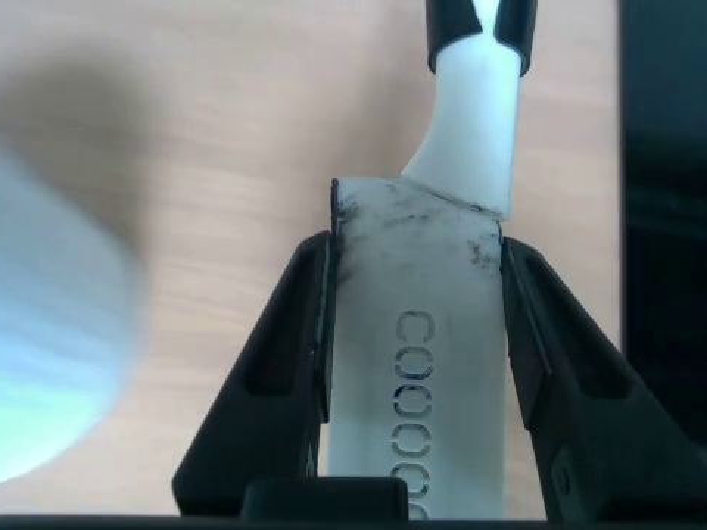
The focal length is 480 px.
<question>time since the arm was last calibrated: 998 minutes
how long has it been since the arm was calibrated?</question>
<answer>998 minutes</answer>
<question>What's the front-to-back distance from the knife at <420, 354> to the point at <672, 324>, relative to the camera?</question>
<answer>about 16.6 cm</answer>
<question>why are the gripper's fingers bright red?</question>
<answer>they're not red, they're black</answer>
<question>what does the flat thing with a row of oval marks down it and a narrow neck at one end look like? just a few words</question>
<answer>looks like a knife</answer>
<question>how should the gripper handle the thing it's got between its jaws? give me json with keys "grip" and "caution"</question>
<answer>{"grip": "hold it firmly and keep it from twisting", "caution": "it may have a sharp edge, so move slowly and keep people clear"}</answer>
